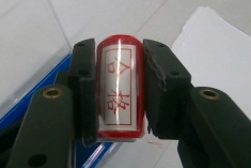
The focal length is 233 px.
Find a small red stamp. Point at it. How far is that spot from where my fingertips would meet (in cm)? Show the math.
Where the fingertips would meet: pixel (112, 71), depth ≈ 10.8 cm
Small red stamp: pixel (120, 93), depth ≈ 10.2 cm
Forward = object depth - fingertip depth = 10.2 - 10.8 = -0.6 cm
Right of the fingertips ≈ 0.3 cm
Down from the fingertips ≈ 1.0 cm
Straight-line distance = √(forward² + right² + down²) = √((-0.6)² + 0.3² + 1.0²) = 1.2 cm
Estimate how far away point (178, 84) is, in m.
0.082
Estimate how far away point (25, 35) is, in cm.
24.1
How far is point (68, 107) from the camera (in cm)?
7.3
